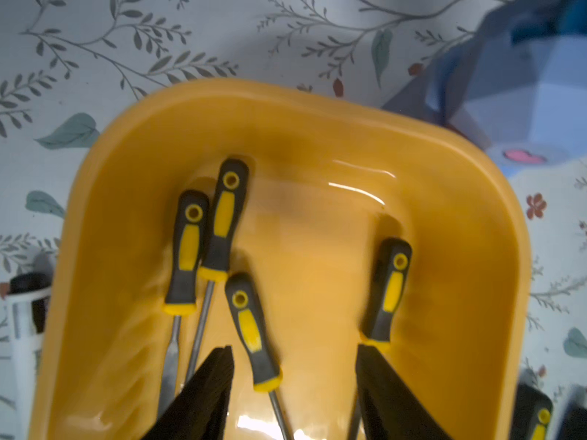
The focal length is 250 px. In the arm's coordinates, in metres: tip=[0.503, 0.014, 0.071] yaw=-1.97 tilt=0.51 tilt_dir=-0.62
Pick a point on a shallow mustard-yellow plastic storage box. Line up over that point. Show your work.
Shallow mustard-yellow plastic storage box: at (361, 175)
Going straight down, the gripper lands at: (280, 313)
Gap right in the image ≈ 0.045 m
Gap up in the image ≈ 0.076 m
Image right, in the arm's axes = (cos(yaw), sin(yaw)) = (cos(-1.97), sin(-1.97)) = (-0.389, -0.921)
Image up, in the arm's axes = (-sin(yaw), cos(yaw)) = (0.921, -0.389)
Move = gap right × image right + gap up × image up = 0.045 × (-0.389, -0.921) + 0.076 × (0.921, -0.389) = (0.052, -0.071) m
Goal = tip + move = (0.503, 0.014) + (0.052, -0.071) = (0.555, -0.057) m
Length of the move = √(0.052² + (-0.071)²) = 0.088 m
Lined up before moving (within 0.02 m)? 0.088 ≥ 0.02, so no
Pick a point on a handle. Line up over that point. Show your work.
Handle: at (243, 300)
Going straight down, the gripper lands at: (280, 313)
Gap right in the image ≈ -0.021 m
Gap up in the image ≈ 0.012 m
Image right, in the arm's axes = (cos(yaw), sin(yaw)) = (cos(-1.97), sin(-1.97)) = (-0.389, -0.921)
Image up, in the arm's axes = (-sin(yaw), cos(yaw)) = (0.921, -0.389)
Move = gap right × image right + gap up × image up = -0.021 × (-0.389, -0.921) + 0.012 × (0.921, -0.389) = (0.019, 0.015) m
Goal = tip + move = (0.503, 0.014) + (0.019, 0.015) = (0.522, 0.029) m
Length of the move = √(0.019² + 0.015²) = 0.024 m
Lined up before moving (within 0.02 m)? 0.024 ≥ 0.02, so no
